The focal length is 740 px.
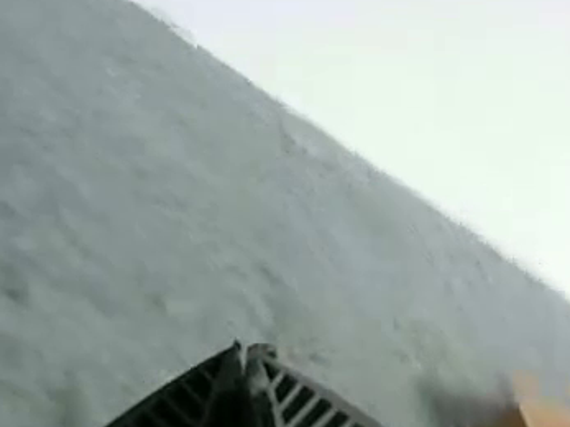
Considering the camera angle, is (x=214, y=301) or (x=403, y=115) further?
(x=403, y=115)

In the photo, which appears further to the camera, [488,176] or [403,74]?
[488,176]

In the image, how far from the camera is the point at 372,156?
0.50m

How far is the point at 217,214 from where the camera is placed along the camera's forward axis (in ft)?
1.15

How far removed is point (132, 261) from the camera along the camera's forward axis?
29.2 cm

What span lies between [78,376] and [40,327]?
2.1 cm

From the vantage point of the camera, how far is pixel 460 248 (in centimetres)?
50.7

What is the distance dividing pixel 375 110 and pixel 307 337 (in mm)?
198

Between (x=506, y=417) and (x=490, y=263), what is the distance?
0.660ft

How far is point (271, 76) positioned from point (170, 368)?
0.25 metres

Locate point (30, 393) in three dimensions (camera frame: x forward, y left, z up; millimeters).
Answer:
(225, 79, -55)

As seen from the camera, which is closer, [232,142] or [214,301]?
[214,301]

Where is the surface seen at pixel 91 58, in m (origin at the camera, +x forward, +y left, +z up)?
(0.368, 0.095, 0.076)

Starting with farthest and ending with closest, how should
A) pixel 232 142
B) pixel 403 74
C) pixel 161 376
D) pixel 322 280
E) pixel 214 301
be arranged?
pixel 403 74
pixel 232 142
pixel 322 280
pixel 214 301
pixel 161 376

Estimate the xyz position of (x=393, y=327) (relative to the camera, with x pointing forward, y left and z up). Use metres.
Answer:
(0.386, -0.057, -0.060)

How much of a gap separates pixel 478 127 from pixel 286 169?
14.7cm

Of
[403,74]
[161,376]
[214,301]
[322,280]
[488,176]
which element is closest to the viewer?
[161,376]

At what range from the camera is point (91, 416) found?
233 mm

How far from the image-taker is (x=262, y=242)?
35.9cm

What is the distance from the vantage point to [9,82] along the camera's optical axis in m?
0.32

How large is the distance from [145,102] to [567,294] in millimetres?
376

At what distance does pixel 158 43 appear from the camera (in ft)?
1.38

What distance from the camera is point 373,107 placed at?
0.48 metres
